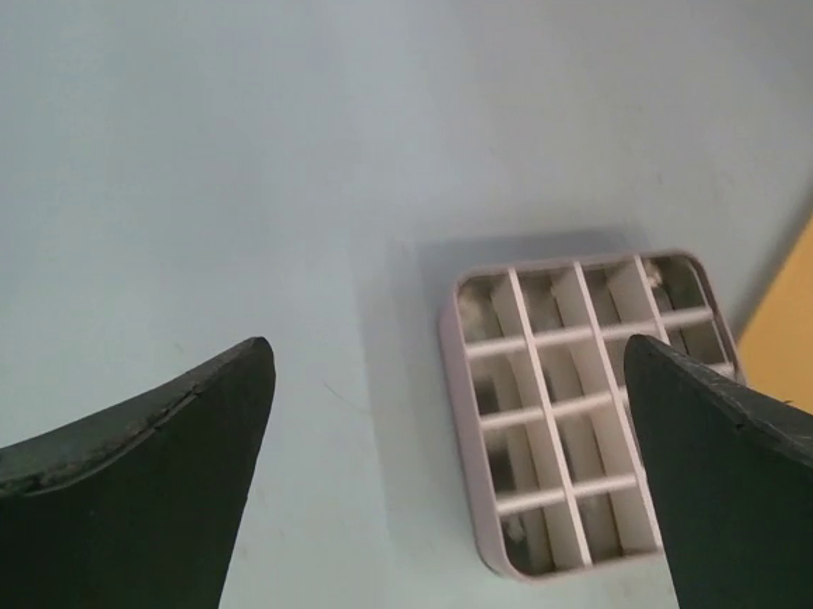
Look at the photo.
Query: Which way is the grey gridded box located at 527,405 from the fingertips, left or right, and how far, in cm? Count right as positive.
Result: +4.9
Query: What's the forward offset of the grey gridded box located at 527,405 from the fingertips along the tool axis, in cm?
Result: 9.9
